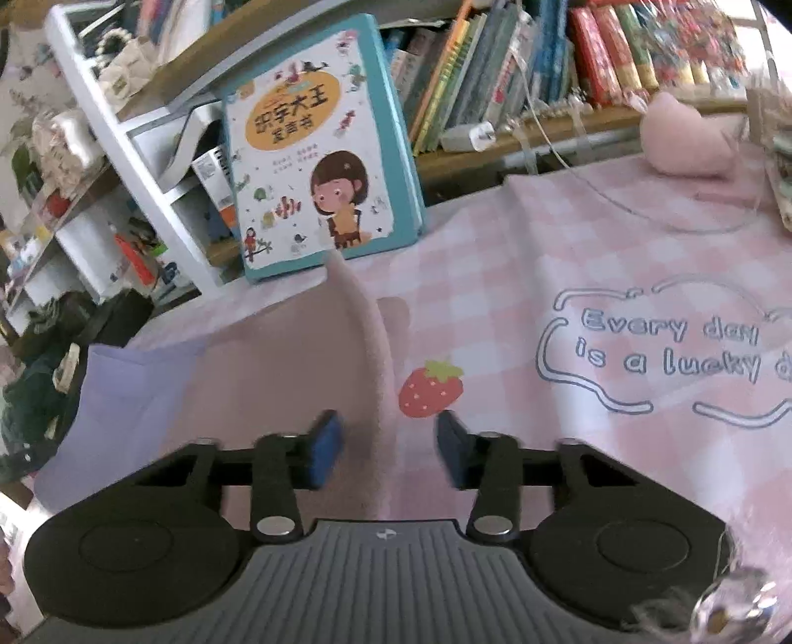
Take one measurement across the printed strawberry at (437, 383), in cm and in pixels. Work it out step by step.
Real size ≈ 4.0 cm
Edge pixels: (401, 410), (459, 368)
Size in pixels = √((459 − 401)² + (410 − 368)²) = 72 px
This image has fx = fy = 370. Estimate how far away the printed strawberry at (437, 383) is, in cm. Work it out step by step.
Depth = focal length × real size / size in pixels = 370 × 4.0 / 72 = 20.6 cm
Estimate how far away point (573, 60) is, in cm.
33.3
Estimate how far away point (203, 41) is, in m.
0.310
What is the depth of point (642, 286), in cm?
18.3
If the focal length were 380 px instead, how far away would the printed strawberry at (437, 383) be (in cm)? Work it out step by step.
Depth = focal length × real size / size in pixels = 380 × 4.0 / 72 = 21.1 cm
